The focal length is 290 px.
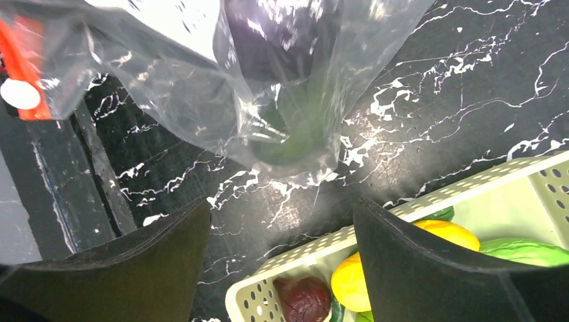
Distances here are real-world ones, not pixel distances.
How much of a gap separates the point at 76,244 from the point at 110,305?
1.312 ft

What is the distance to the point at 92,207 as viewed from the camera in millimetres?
374

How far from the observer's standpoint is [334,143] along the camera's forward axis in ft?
0.968

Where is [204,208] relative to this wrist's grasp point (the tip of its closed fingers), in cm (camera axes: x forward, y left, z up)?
(-1.1, 3.6, -0.2)

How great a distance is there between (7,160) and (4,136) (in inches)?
1.32

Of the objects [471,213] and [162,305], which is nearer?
[162,305]

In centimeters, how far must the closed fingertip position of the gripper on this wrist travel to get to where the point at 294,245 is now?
17.8

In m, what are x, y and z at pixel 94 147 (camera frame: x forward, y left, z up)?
(0.371, 0.245, 0.021)

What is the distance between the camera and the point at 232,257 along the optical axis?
0.330 m

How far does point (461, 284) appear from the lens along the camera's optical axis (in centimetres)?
5.8

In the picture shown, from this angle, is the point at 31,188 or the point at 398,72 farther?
the point at 31,188

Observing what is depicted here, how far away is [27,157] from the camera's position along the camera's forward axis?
0.392 metres

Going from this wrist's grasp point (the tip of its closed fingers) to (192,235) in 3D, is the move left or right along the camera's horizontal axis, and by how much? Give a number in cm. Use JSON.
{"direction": "left", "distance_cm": 3.6}

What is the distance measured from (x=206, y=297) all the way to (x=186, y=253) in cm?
26.2

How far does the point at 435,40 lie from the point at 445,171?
0.413 ft

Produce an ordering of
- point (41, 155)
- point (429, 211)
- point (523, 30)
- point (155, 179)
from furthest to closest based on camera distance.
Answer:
1. point (41, 155)
2. point (155, 179)
3. point (523, 30)
4. point (429, 211)

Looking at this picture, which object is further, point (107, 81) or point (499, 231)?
point (107, 81)

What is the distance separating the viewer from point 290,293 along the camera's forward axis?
0.275 m

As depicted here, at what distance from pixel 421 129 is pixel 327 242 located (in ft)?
0.467

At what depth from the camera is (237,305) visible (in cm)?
24.1

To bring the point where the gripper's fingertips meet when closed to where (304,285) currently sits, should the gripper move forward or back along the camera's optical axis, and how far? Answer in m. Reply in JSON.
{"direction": "forward", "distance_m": 0.125}

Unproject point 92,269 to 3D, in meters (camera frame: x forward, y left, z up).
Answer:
(0.059, 0.039, -0.022)

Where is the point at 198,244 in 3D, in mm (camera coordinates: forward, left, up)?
(129, 38, -36)

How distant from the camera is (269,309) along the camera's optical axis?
11.00 inches

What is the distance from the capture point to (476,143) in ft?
0.892

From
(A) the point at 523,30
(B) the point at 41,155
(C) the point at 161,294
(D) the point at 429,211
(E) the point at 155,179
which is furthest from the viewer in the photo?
(B) the point at 41,155

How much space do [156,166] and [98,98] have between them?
119 millimetres
